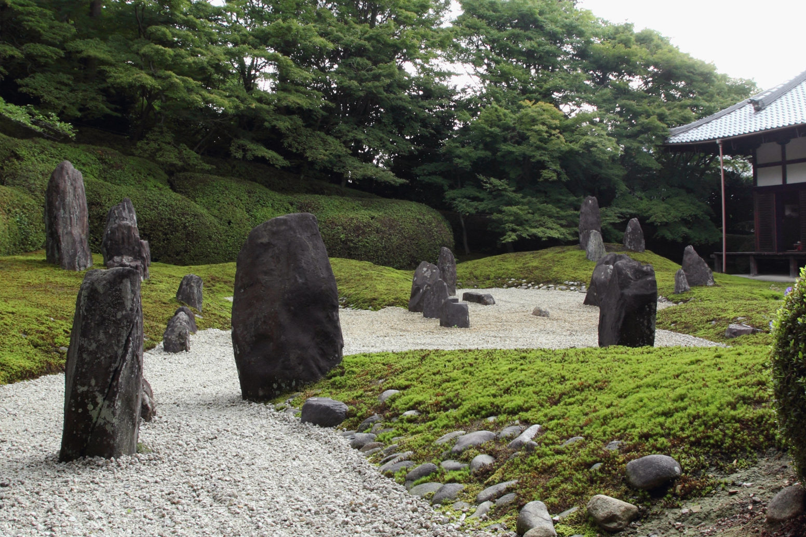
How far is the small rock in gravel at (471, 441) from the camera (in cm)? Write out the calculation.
Opposite edges: (446, 452), (494, 433)
True size ≈ 36.4 cm
Size in pixels = √((494 − 446)² + (452 − 433)²) = 52 px
Focal length ≈ 760 px
Distance = focal length × true size / size in pixels = 760 × 36.4 / 52 = 532.0 cm
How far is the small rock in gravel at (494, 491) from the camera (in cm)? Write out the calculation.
Opposite edges: (476, 497), (517, 482)
True size ≈ 25.9 cm
Size in pixels = √((517 − 476)² + (497 − 482)²) = 44 px
Distance = focal length × true size / size in pixels = 760 × 25.9 / 44 = 447.4 cm
